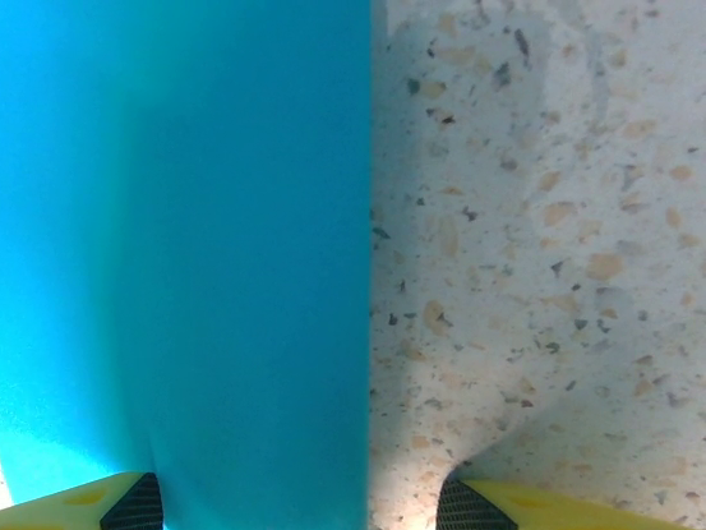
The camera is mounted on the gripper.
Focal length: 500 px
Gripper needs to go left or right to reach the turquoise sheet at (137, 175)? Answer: left
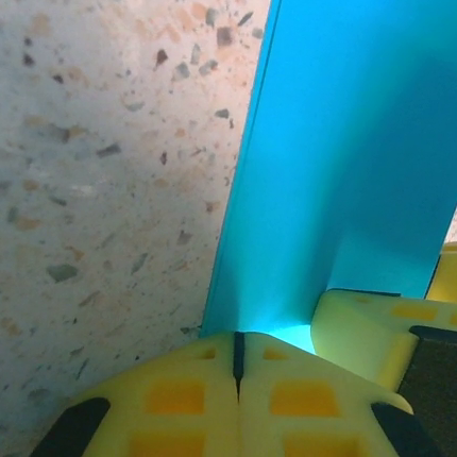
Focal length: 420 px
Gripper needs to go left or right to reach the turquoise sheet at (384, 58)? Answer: right
